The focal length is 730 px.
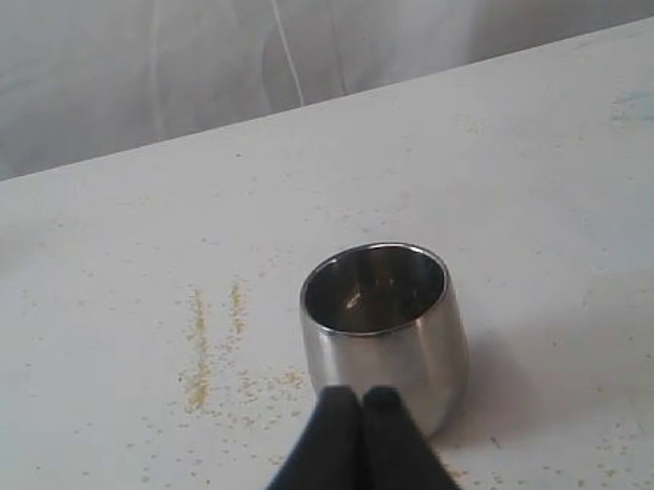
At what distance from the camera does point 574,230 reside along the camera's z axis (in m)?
0.446

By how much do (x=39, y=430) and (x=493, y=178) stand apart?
33.5 cm

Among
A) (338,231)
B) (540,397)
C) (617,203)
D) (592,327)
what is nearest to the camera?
(540,397)

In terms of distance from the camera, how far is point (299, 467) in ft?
0.294

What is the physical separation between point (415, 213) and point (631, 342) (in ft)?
0.604

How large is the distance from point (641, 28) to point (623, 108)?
19.6cm

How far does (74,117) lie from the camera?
777 millimetres

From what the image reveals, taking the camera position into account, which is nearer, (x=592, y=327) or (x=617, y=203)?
(x=592, y=327)

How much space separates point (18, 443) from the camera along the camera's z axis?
15.36 inches

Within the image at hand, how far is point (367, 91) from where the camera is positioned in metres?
0.731

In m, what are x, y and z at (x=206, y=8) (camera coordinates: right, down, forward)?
(-0.120, -0.237, 0.736)

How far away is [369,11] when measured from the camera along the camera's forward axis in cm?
75.9

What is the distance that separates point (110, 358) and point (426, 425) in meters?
0.204

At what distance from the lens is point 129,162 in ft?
2.279

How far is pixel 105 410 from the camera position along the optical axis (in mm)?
396

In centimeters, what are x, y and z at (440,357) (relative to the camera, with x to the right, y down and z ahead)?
(4.9, 4.9, 31.4)

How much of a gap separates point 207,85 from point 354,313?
494mm

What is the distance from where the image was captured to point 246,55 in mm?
765

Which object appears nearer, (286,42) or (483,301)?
(483,301)

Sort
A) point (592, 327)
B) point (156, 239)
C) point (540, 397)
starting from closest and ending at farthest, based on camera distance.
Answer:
point (540, 397) < point (592, 327) < point (156, 239)

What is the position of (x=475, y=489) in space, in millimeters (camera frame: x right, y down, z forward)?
(62, 102, 303)

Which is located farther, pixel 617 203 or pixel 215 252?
pixel 215 252

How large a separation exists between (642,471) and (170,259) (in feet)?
1.098
